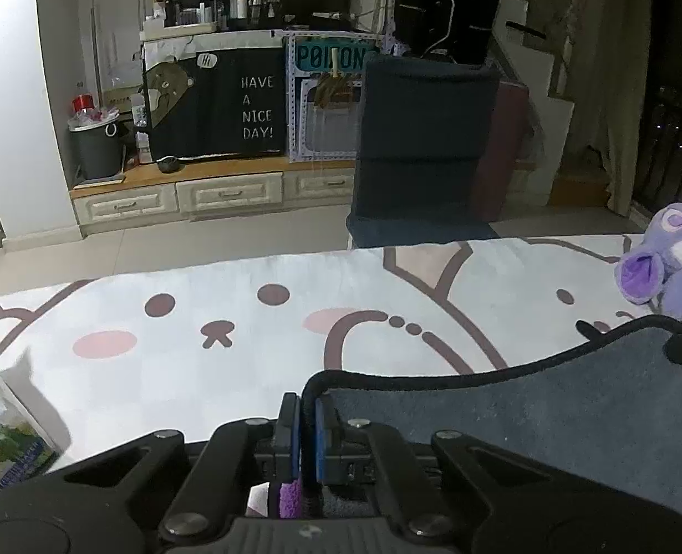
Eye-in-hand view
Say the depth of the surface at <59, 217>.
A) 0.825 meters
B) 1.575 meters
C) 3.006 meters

B) 1.575 meters

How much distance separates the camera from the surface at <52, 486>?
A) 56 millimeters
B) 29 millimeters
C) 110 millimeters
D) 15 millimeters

A) 56 millimeters

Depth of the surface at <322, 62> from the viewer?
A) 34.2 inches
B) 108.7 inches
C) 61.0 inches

C) 61.0 inches

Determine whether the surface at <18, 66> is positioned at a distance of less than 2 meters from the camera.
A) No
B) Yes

B) Yes

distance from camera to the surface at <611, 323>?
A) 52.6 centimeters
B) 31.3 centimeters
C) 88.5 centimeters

B) 31.3 centimeters

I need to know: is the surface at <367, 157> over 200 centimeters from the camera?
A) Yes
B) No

B) No

